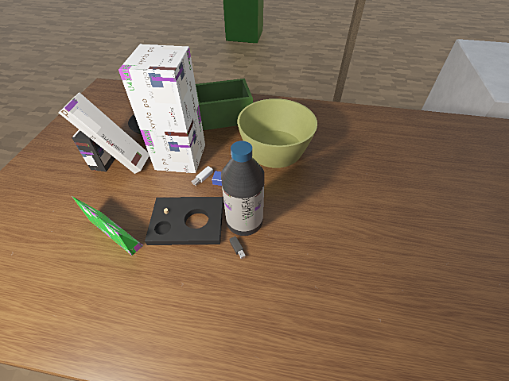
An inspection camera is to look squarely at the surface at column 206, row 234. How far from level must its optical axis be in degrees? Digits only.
90
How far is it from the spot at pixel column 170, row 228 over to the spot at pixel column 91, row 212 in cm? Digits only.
13
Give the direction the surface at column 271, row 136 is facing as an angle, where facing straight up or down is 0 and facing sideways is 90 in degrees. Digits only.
0
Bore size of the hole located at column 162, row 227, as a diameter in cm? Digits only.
3
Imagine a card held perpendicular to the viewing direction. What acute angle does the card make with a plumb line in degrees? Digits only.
49
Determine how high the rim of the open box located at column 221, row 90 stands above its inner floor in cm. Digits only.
6
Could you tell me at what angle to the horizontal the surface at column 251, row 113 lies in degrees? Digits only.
76
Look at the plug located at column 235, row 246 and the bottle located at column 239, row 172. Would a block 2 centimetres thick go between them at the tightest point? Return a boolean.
false
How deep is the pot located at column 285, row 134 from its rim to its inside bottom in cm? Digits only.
7
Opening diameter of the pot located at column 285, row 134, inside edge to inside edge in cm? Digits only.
16
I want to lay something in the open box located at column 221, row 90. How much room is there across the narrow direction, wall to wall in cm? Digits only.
8
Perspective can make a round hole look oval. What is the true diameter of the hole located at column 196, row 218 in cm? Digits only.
4
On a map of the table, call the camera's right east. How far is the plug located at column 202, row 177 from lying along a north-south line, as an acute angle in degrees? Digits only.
36
